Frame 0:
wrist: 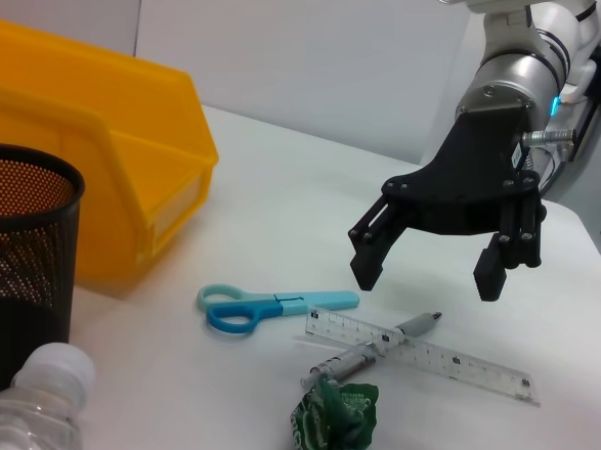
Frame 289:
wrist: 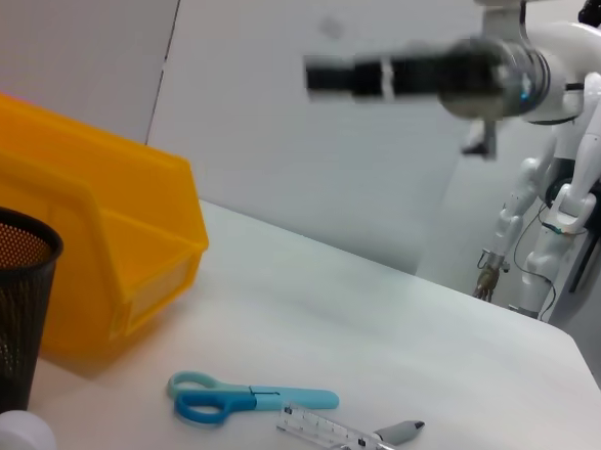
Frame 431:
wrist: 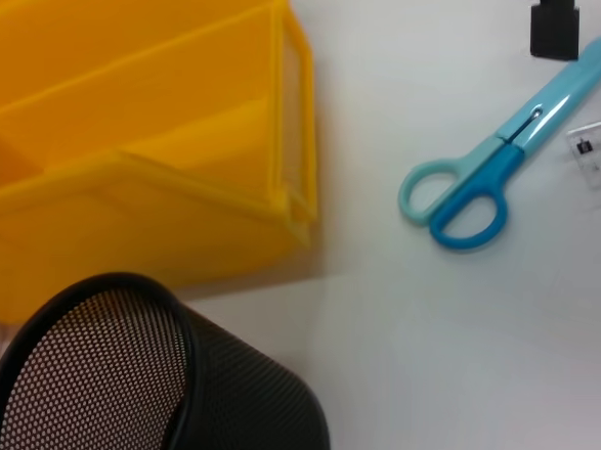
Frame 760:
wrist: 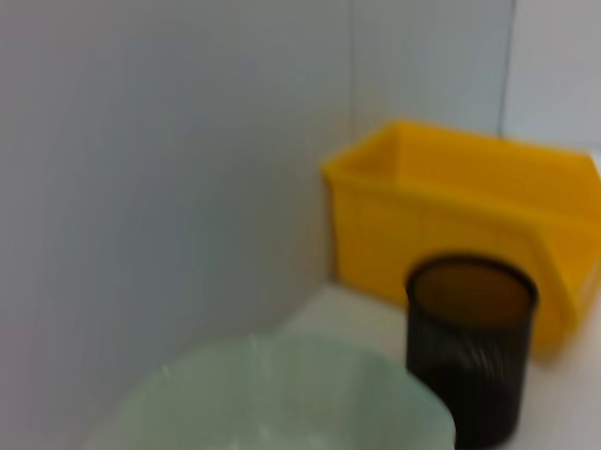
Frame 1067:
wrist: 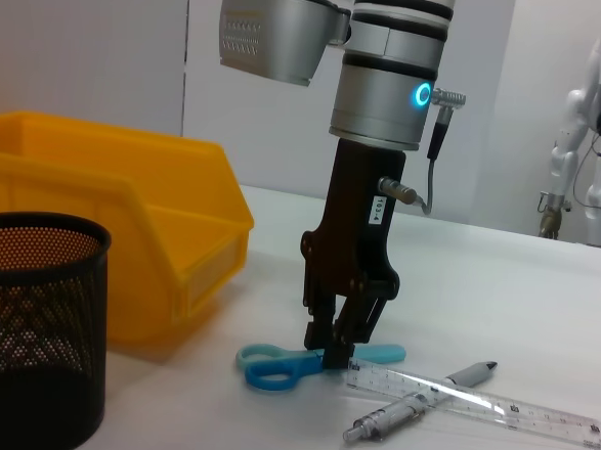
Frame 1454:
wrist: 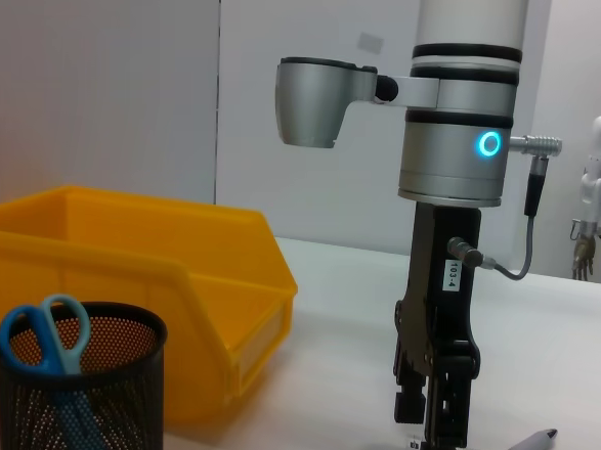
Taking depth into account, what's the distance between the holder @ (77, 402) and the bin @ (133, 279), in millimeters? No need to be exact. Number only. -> 119
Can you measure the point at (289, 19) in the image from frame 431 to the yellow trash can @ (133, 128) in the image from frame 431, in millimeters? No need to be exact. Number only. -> 131
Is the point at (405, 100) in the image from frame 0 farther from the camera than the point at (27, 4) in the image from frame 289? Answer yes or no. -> Yes.
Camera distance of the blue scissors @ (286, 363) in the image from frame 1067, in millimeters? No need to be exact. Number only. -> 409
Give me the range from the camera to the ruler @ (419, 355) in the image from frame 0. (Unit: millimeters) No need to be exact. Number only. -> 420
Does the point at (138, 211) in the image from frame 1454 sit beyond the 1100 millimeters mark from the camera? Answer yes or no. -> No.
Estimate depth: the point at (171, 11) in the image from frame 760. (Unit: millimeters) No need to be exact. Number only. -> 358
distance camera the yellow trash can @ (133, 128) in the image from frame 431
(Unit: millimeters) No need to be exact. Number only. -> 388
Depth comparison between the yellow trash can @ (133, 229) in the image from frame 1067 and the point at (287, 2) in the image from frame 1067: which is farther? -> yellow trash can @ (133, 229) in the image from frame 1067
